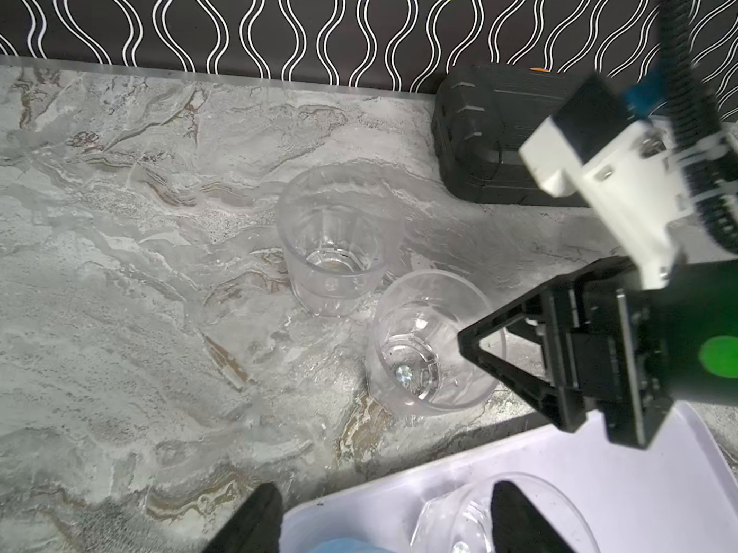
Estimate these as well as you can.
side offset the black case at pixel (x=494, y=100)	Right by 11 centimetres.
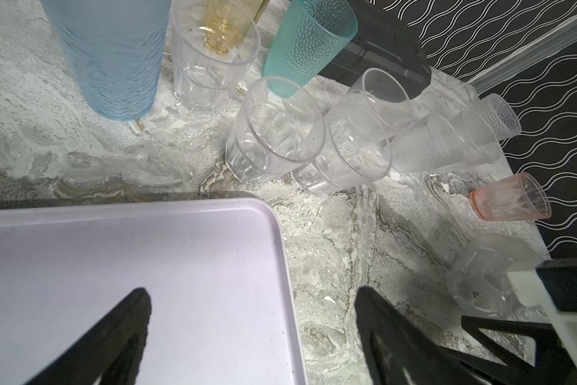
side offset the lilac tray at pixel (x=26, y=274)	Left by 17 centimetres.
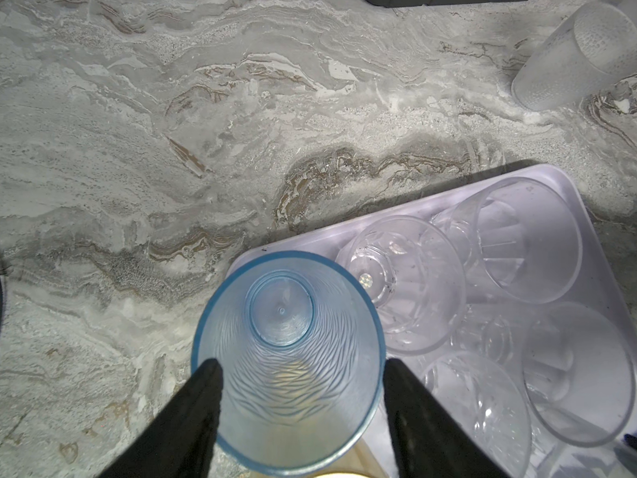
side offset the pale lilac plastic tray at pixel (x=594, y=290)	Right by 30 centimetres.
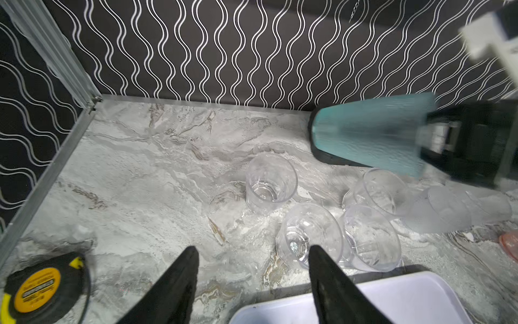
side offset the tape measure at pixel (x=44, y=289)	Left by 25 centimetres.
